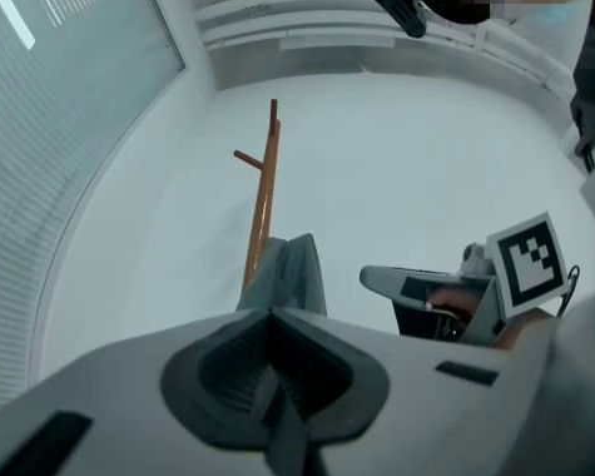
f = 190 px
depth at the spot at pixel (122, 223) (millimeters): 535
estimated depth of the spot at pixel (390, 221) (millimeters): 598
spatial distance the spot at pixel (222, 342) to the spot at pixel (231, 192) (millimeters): 720
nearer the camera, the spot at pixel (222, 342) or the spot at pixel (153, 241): spot at pixel (222, 342)
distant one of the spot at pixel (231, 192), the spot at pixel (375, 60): spot at pixel (375, 60)
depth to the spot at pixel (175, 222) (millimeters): 664
